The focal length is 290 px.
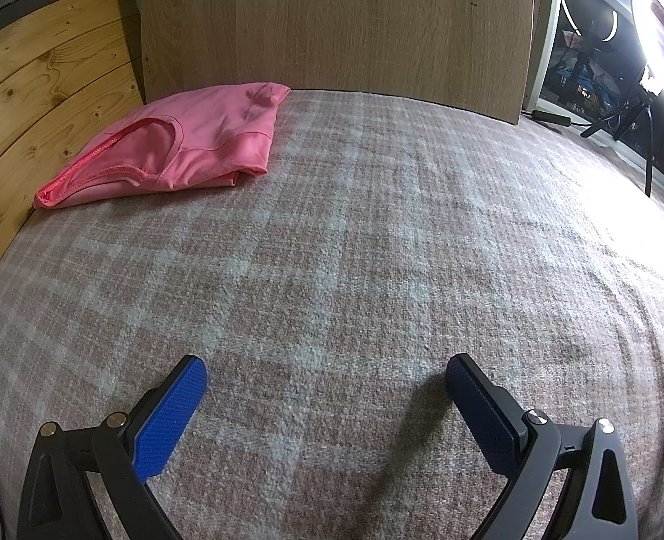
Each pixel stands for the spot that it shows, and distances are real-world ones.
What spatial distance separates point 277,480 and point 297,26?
0.418 meters

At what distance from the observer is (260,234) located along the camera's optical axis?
16.6 cm

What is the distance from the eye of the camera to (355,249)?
0.523ft

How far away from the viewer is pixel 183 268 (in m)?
0.150

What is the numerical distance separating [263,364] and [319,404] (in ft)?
0.099

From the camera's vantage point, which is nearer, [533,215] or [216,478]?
[216,478]

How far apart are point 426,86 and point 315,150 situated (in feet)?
0.662

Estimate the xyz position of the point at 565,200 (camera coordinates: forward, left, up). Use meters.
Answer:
(0.203, -0.226, 0.067)

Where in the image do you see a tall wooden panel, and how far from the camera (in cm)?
[331, 26], 25.7 cm

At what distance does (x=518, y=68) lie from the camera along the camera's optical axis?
0.808 feet

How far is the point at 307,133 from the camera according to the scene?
0.791ft

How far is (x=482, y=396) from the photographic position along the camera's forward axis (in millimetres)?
80

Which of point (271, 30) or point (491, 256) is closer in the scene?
point (491, 256)

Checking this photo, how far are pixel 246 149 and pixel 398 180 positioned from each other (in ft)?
0.375

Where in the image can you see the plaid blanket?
(354, 237)

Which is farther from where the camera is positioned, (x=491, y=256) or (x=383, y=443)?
(x=491, y=256)

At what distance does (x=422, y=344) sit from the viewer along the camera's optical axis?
0.411 ft

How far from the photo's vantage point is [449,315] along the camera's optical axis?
13.4 cm

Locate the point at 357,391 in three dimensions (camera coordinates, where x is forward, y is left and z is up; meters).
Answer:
(0.113, -0.011, -0.051)
